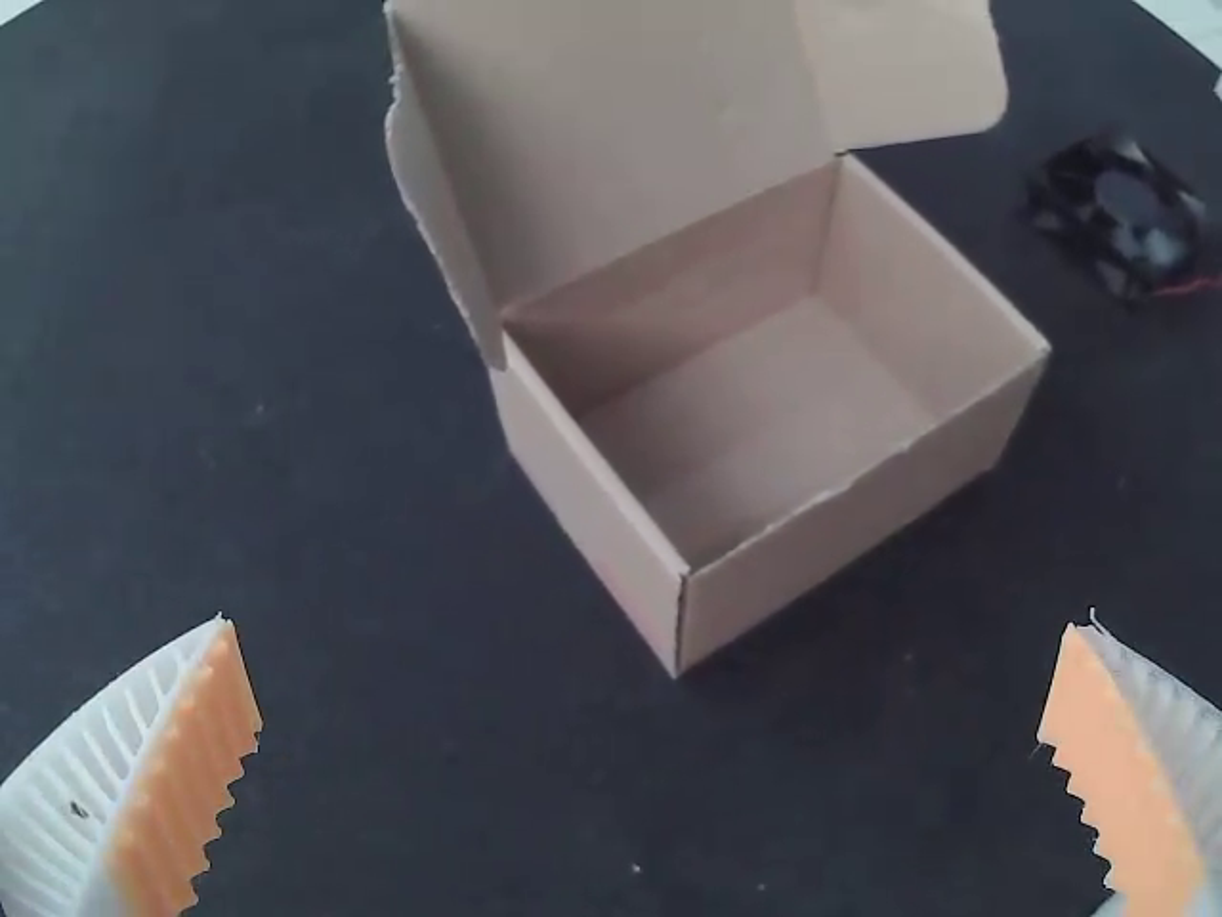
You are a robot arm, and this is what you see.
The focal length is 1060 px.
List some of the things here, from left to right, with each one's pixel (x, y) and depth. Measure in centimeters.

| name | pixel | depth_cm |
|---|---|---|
| open cardboard box | [726, 356] | 47.9 |
| black cooling fan | [1117, 211] | 51.1 |

